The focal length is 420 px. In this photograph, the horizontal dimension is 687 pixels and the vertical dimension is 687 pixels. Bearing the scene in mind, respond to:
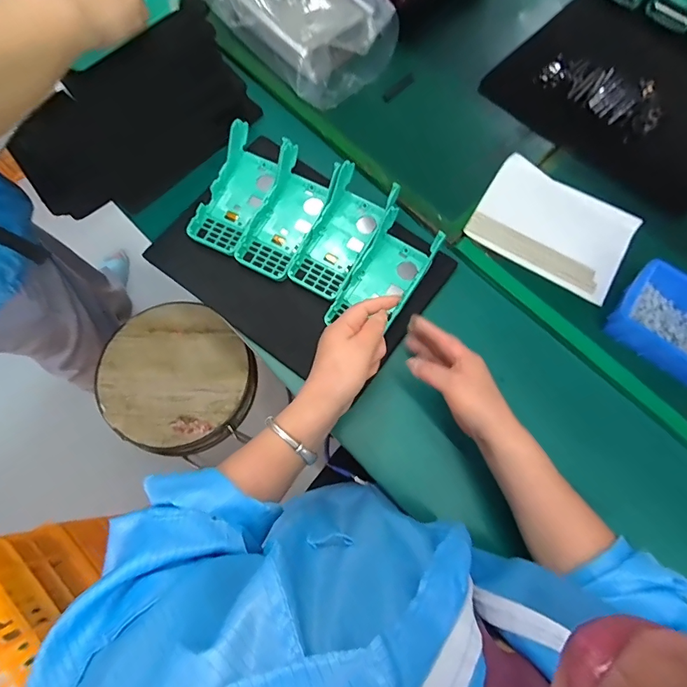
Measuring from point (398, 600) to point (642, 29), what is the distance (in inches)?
35.80

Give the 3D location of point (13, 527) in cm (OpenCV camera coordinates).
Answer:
(-113.3, 63.0, 144.6)

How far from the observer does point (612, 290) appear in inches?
21.35

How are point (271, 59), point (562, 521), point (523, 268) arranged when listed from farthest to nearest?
point (271, 59)
point (523, 268)
point (562, 521)

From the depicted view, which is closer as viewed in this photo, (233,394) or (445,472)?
(445,472)

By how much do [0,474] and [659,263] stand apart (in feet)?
6.316

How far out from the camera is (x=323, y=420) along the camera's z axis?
38.3 centimetres

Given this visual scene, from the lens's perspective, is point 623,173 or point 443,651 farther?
point 623,173

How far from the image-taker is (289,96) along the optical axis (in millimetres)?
628

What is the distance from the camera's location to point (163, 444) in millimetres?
739

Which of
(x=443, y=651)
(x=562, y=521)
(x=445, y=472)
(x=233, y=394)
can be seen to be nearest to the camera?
(x=443, y=651)

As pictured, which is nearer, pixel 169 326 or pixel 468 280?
pixel 468 280

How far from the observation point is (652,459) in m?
0.576

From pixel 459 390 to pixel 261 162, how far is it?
42.1cm

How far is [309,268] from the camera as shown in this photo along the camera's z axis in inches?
21.75

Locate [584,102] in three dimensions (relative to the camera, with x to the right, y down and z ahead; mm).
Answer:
(356, -355, 620)

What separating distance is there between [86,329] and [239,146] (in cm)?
47.4

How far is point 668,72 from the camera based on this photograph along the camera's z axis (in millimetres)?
639

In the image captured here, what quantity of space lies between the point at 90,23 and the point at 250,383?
1.849ft

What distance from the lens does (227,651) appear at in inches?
7.30

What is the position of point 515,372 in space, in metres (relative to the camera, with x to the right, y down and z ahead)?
(0.265, 0.045, 0.648)

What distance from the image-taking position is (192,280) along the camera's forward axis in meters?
0.550

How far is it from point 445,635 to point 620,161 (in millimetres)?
659
